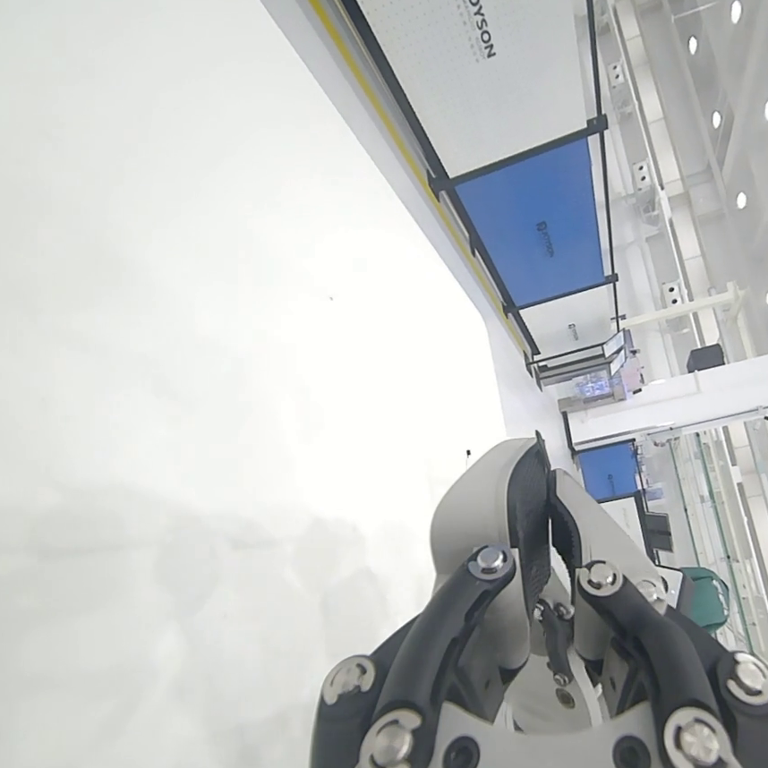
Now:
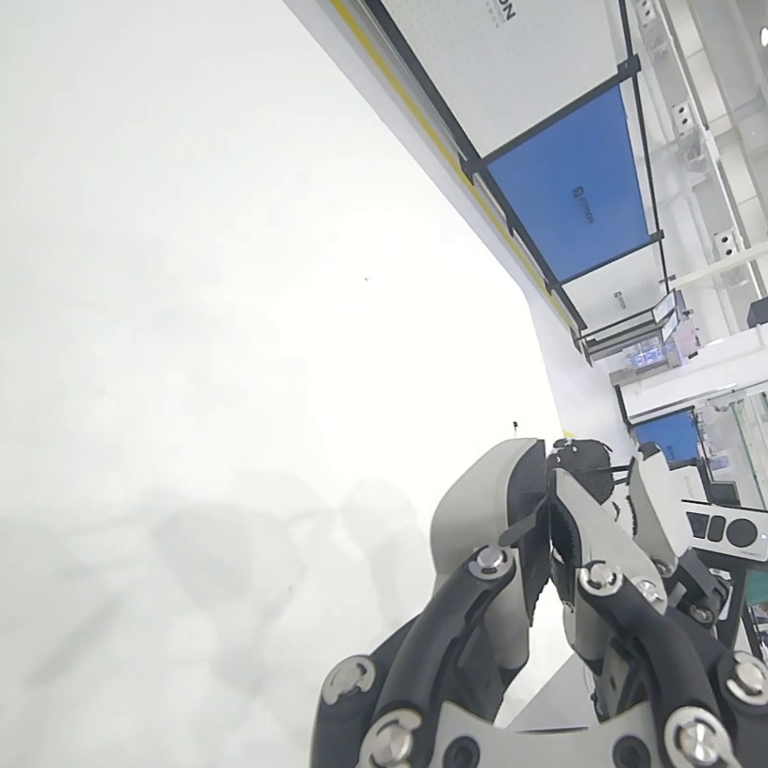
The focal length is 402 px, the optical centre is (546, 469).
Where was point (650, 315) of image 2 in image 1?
[600, 349]
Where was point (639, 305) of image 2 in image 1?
[591, 339]
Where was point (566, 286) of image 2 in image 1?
[522, 312]
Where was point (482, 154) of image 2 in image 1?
[451, 174]
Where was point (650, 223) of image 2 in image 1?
[606, 265]
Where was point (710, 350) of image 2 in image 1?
[652, 388]
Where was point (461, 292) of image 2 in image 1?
[426, 322]
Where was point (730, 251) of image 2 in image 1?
[676, 300]
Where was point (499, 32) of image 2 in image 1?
[478, 67]
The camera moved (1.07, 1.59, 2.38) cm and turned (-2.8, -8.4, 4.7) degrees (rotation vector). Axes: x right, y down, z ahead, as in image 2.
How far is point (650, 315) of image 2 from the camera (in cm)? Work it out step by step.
Same point in image 1: (600, 349)
Lens distortion: small
With the camera's turn undone = (600, 349) rotated by (2.8, 8.4, -4.7) degrees = (652, 317)
Parallax in x = 652 − 650 = 2 px, too small to triangulate
Depth ≈ 370.6 cm
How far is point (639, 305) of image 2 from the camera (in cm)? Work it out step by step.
Same point in image 1: (591, 339)
Lens distortion: small
With the camera's turn undone = (591, 339) rotated by (2.8, 8.4, -4.7) degrees = (641, 307)
Parallax in x = 641 − 639 = 2 px, too small to triangulate
Depth ≈ 361.8 cm
